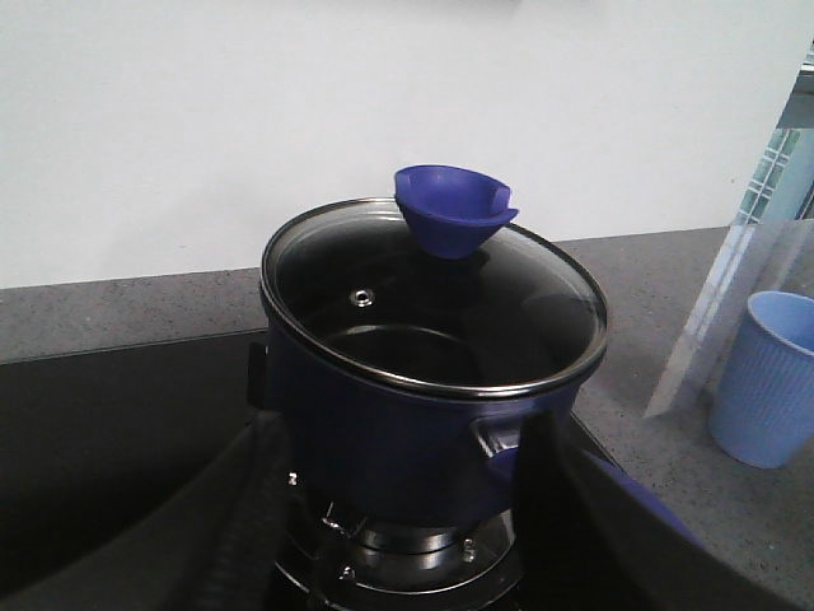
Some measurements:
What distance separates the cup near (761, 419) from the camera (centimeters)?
42.2 centimeters
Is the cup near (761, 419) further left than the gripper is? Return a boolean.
false
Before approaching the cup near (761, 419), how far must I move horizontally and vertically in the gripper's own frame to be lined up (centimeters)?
right: 24.0 centimeters / down: 16.3 centimeters
